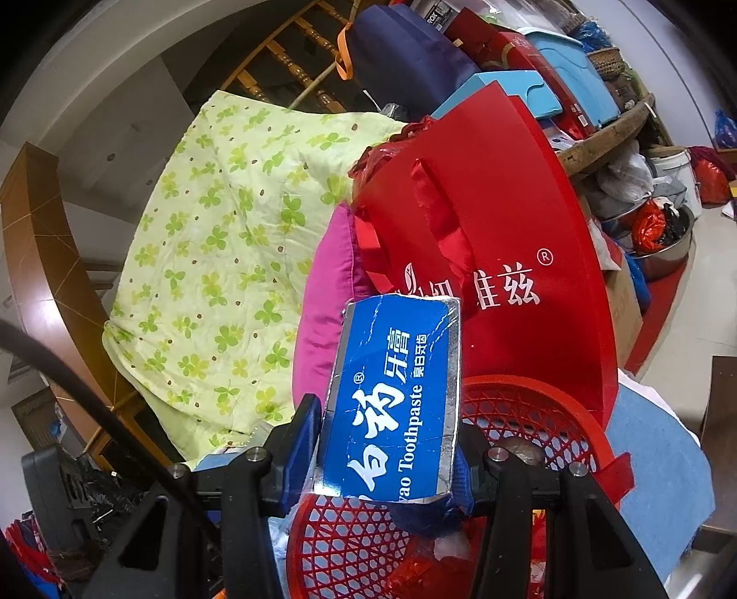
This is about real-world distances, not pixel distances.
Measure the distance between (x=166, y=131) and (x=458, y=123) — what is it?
331.8cm

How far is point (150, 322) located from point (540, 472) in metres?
1.308

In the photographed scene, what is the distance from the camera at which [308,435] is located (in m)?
0.092

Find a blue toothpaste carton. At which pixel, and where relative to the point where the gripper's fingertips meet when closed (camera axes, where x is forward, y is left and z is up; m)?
(395, 396), offset (-0.023, -0.008, 0.009)

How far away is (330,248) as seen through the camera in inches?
14.38

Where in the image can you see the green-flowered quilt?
(221,257)

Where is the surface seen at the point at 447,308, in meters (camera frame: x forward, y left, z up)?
(0.124, -0.033, 0.008)

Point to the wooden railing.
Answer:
(286, 60)

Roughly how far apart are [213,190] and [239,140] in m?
0.254

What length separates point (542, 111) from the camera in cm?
35.0

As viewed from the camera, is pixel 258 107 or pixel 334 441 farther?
pixel 258 107

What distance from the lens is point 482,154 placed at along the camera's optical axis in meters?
0.171

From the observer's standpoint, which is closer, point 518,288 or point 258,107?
point 518,288

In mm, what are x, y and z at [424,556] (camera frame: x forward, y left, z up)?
(184, -45, -203)

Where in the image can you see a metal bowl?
[663, 240]

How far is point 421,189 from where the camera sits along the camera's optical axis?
8.98 inches

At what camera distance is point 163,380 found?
88.7 cm

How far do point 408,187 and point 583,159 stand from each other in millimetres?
440

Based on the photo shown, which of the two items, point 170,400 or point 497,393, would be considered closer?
point 497,393

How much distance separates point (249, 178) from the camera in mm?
729

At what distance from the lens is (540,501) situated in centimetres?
6.2
